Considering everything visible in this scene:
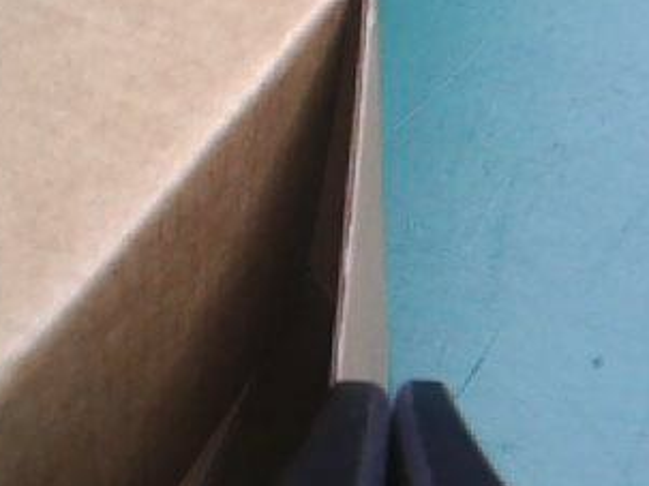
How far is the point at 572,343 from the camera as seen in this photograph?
330 mm

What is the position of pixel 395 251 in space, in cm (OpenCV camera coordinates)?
(2.3, 0.3, 34.7)

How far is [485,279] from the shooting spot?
1.117 feet

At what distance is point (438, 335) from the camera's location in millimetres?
336

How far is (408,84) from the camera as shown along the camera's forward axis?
0.370m

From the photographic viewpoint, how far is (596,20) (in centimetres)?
37.0

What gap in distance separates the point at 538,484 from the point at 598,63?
0.479ft

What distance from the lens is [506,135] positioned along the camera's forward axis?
35.8cm

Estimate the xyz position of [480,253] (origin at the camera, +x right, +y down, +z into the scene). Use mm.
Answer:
(51, 4, 344)

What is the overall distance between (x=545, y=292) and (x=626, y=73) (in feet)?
0.281

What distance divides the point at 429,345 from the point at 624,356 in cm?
6.0

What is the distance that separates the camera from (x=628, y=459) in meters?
0.316

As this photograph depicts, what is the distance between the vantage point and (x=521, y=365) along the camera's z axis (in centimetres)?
32.9

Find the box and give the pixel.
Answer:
[16,101]
